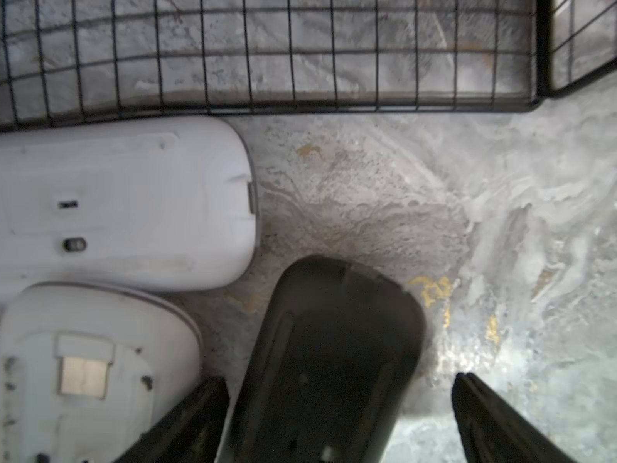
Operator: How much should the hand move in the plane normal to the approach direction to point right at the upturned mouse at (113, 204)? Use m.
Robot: It's 0.067 meters left and 0.061 meters up.
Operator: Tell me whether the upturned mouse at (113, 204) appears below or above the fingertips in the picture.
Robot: The upturned mouse at (113, 204) appears above the fingertips in the picture.
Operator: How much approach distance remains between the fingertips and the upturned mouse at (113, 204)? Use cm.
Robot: It's 1.0 centimeters.
